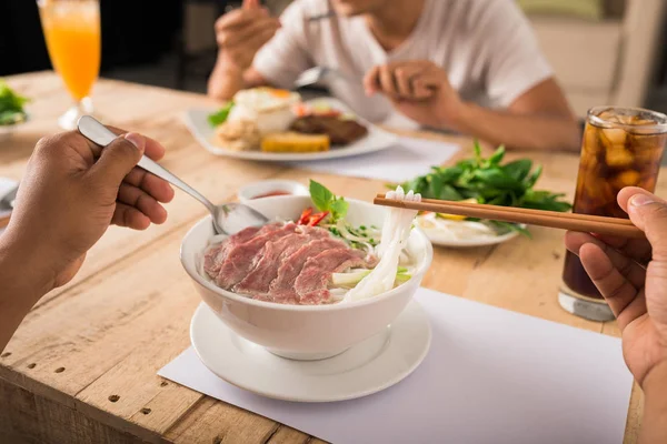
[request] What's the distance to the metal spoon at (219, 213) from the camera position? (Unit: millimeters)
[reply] 748 millimeters.
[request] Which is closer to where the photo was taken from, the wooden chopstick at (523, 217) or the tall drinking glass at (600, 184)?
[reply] The wooden chopstick.
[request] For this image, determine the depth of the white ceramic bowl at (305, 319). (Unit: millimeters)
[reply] 609 millimeters.
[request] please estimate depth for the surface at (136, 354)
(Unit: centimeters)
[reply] 68.3 centimeters.
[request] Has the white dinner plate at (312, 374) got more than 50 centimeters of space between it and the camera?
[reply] Yes.
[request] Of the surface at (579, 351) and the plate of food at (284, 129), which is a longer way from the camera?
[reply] The plate of food at (284, 129).
